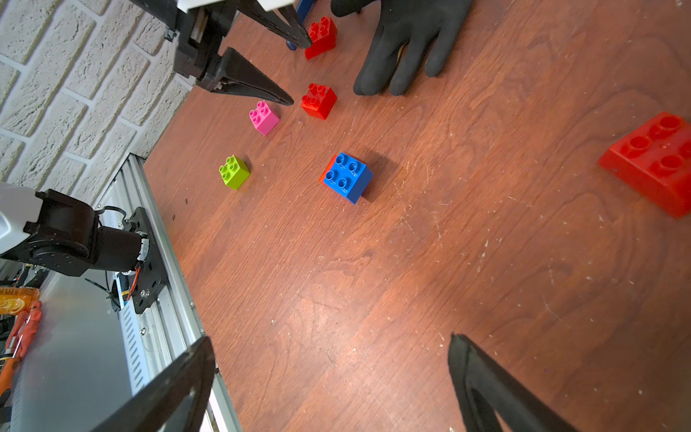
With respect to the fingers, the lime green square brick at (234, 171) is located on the left.
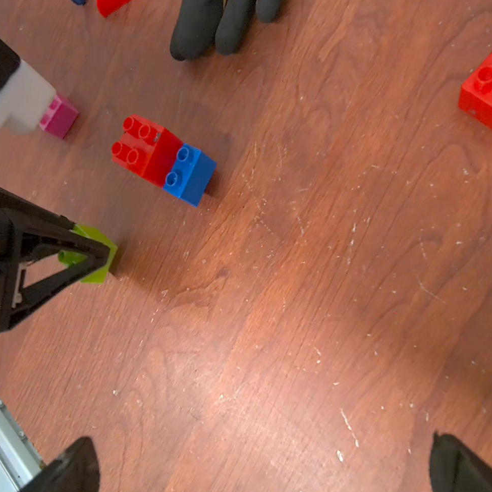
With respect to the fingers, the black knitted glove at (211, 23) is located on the left.
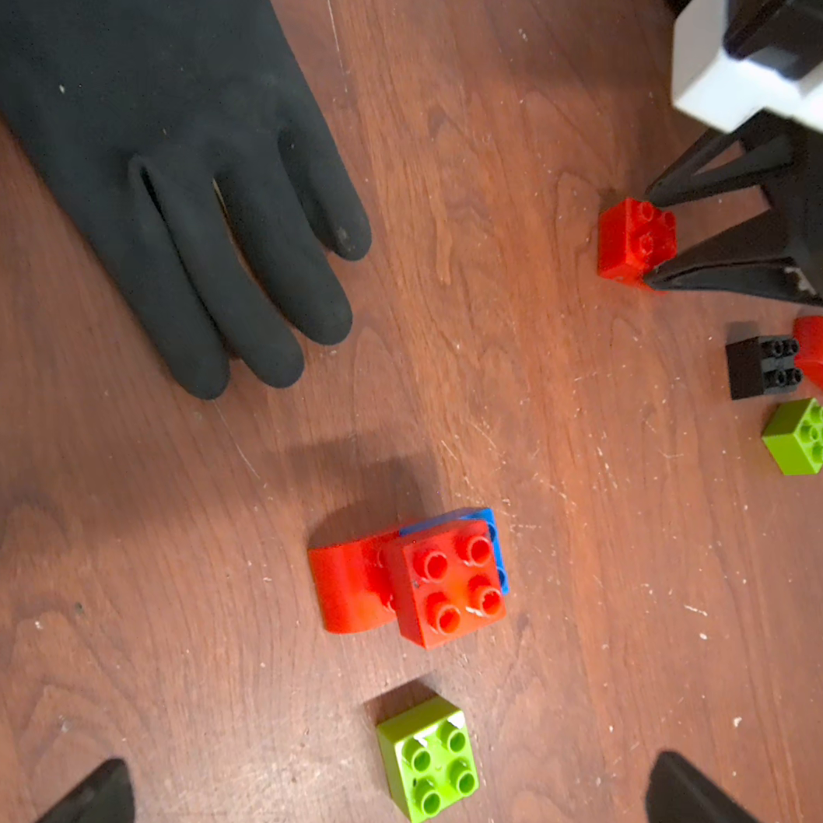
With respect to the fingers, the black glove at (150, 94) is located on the left.
